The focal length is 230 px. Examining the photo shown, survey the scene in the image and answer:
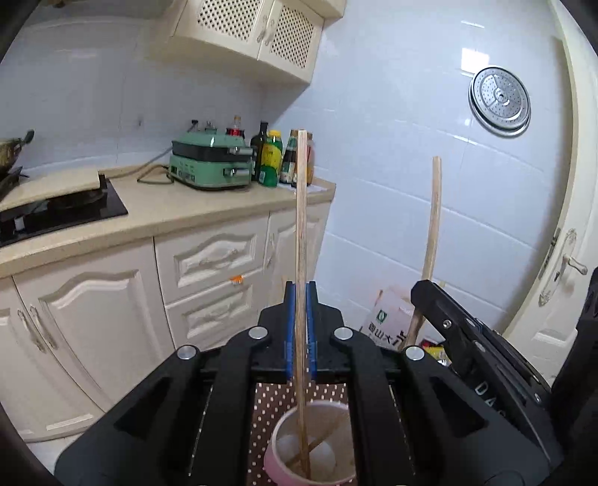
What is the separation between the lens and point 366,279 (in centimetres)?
102.4

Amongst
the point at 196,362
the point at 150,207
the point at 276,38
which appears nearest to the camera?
the point at 196,362

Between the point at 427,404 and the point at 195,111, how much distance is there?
3.813ft

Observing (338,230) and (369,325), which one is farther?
(338,230)

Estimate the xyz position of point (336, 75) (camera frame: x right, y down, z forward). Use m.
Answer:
(0.172, -0.747, 0.907)

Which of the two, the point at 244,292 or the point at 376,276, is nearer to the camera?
the point at 244,292

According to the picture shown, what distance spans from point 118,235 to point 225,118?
878 millimetres

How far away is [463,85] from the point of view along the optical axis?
59.9 cm

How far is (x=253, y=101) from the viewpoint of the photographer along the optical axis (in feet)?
3.647

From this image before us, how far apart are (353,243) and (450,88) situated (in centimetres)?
81.7

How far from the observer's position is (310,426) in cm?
15.1

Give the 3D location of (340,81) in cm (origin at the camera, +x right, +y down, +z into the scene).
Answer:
(18.5, -70.9, 90.7)

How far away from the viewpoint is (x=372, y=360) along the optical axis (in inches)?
2.45

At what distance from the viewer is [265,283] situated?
2.907ft

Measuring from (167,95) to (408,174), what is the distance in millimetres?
1062

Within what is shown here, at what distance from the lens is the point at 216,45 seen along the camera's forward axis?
22.25 inches

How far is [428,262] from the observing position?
141 millimetres
